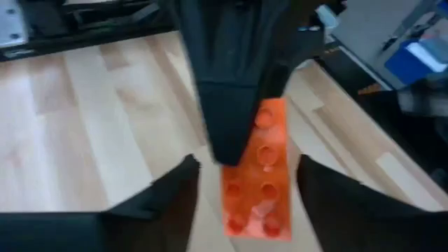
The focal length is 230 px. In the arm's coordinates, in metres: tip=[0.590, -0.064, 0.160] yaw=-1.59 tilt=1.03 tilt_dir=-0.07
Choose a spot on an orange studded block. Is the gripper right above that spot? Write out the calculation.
Orange studded block: at (260, 183)
Where the gripper would land: (246, 167)
Error right in the image ≈ 0.003 m
Error up in the image ≈ -0.012 m
Image right, in the arm's axes = (cos(yaw), sin(yaw)) = (cos(-1.59), sin(-1.59)) = (-0.019, -1.000)
Image up, in the arm's axes = (-sin(yaw), cos(yaw)) = (1.000, -0.019)
Move = error right * image right + error up * image up = 0.003 * (-0.019, -1.000) + (-0.012) * (1.000, -0.019) = (-0.012, -0.003) m
New position = tip + move = (0.590, -0.064) + (-0.012, -0.003) = (0.578, -0.067) m
Length of the move = sqrt((-0.012)^2 + (-0.003)^2) = 0.012 m
Lined up (within 0.02 m)? 0.012 < 0.02, so yes
